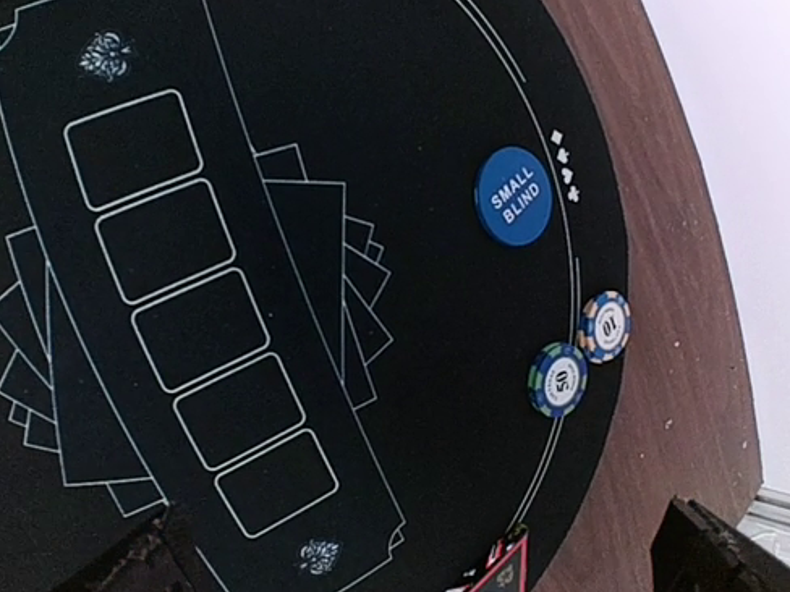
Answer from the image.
For a student exercise: find the displacement, in the gripper frame, from the fingertips to the blue button. 2 inches to the right / 0 inches up / 8 inches forward
